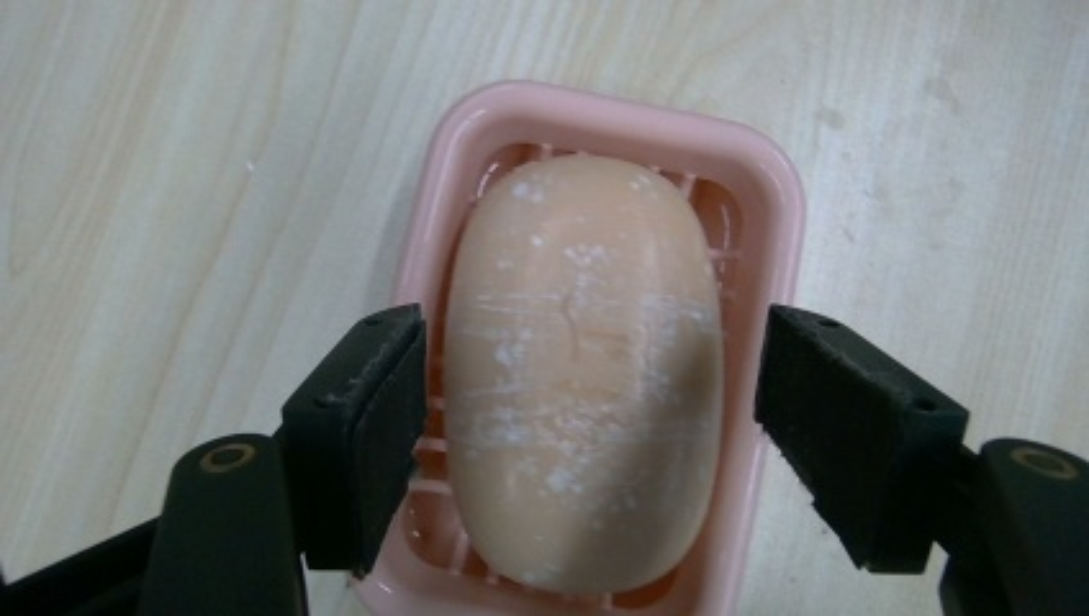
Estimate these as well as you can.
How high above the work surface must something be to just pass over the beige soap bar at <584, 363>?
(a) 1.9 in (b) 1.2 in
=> a
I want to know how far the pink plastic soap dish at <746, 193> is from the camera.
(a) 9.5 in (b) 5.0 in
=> b
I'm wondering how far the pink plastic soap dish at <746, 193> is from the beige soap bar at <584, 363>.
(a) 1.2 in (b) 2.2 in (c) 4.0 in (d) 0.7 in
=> b
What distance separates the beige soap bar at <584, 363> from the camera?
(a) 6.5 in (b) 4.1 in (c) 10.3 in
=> b
